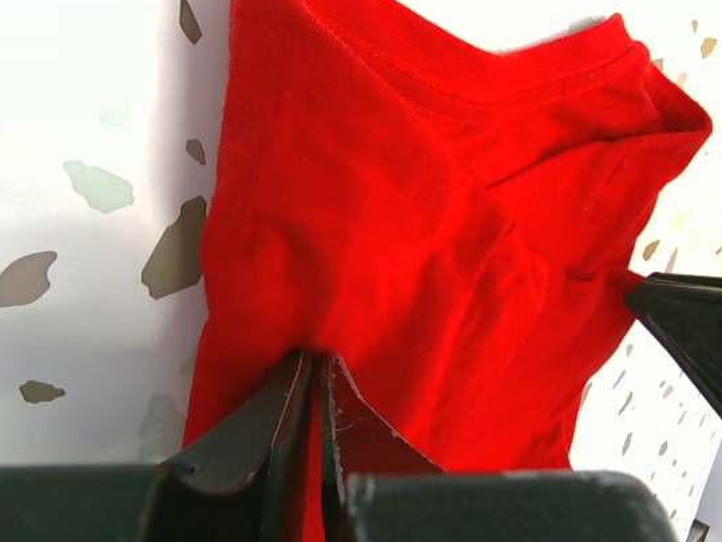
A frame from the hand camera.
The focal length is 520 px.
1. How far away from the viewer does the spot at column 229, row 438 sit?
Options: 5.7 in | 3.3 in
3.3 in
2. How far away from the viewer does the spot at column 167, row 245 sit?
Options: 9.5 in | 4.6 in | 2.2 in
4.6 in
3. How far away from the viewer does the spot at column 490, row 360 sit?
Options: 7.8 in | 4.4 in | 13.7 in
7.8 in
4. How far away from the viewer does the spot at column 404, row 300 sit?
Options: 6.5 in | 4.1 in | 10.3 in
6.5 in
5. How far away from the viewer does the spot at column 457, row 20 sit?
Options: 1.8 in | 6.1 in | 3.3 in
6.1 in
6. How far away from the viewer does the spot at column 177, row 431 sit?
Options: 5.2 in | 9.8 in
5.2 in
